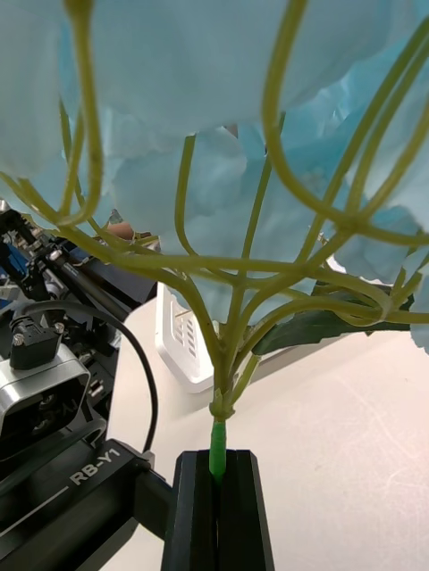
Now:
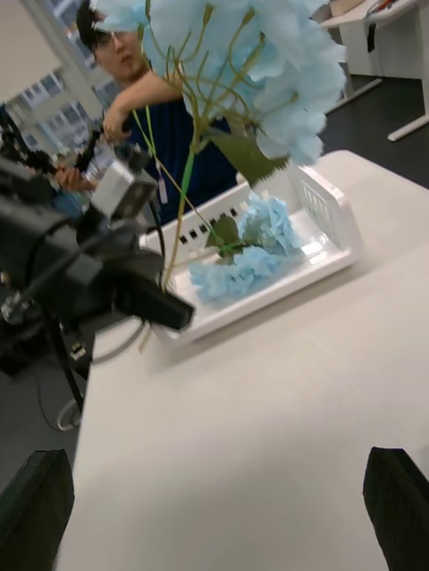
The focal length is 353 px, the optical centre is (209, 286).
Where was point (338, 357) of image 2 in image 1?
[370, 403]
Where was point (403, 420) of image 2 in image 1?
out of view
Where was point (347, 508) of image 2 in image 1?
out of view
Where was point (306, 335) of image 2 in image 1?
[333, 379]
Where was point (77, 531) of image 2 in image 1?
out of view
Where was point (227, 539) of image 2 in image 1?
out of view
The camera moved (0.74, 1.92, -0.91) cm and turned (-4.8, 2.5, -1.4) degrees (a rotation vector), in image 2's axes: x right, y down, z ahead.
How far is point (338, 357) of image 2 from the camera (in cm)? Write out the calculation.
Match in image 1: (370, 403)
Lens distortion: small
Corrected for the turn = (370, 403) rotated by (4.8, -2.5, 1.4) degrees = (346, 373)
Disparity in y = 373 - 357 = 16 px
Pixels from centre = 373 - 286 = 87 px
Depth = (focal length × move down - pixels from centre × move ahead) / disparity = (353 × 1.92 - 87 × (-0.91)) / 16 = (677.76 - (-79.17)) / 16 = 756.93 / 16 = 47.3 cm
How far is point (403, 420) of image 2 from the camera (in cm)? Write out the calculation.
Match in image 1: out of view, so can't triangulate
Estimated depth ≈ 37.3 cm
